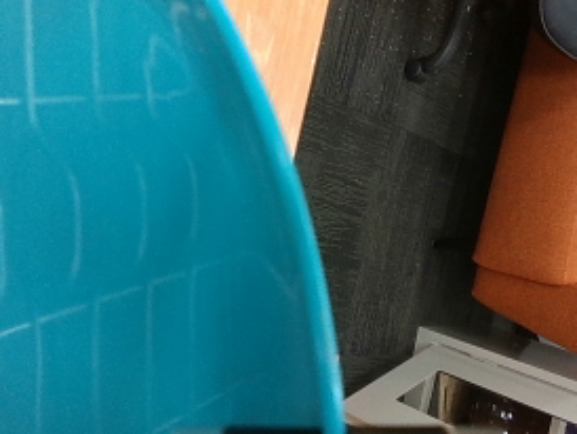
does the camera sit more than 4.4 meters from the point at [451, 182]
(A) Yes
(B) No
(B) No
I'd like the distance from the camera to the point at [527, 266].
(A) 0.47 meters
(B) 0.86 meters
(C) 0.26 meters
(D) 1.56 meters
(D) 1.56 meters
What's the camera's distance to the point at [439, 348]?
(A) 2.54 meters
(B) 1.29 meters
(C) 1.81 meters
(C) 1.81 meters
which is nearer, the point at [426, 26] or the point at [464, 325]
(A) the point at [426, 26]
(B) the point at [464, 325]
(A) the point at [426, 26]
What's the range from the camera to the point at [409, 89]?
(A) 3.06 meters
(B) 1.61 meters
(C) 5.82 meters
(B) 1.61 meters
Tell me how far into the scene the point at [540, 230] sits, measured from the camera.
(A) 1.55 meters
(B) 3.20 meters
(A) 1.55 meters
